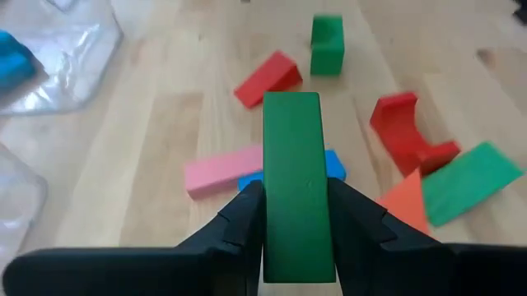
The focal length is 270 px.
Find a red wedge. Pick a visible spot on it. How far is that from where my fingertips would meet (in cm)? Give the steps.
Where the fingertips would meet: at (290, 197), depth ≈ 11.0 cm
Red wedge: at (265, 78), depth ≈ 24.5 cm
Forward = object depth - fingertip depth = 24.5 - 11.0 = 13.5 cm
Right of the fingertips ≈ -1.0 cm
Down from the fingertips ≈ -8.6 cm
Total distance = sqrt(forward^2 + right^2 + down^2) = sqrt(13.5^2 + (-1.0)^2 + (-8.6)^2) = 16.0 cm
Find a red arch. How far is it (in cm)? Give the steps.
Location: (408, 131)
Edges: (388, 95), (435, 169)
Size in the image = sqrt((435 - 388)^2 + (169 - 95)^2) = 88 px
Physical size ≈ 6.2 cm
Depth = focal length * physical size / size in the image = 270 * 6.2 / 88 = 19.0 cm
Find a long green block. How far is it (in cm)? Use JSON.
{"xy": [293, 189], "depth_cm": 9.4}
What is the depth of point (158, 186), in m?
0.203
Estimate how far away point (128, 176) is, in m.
0.209
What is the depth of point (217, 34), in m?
0.311
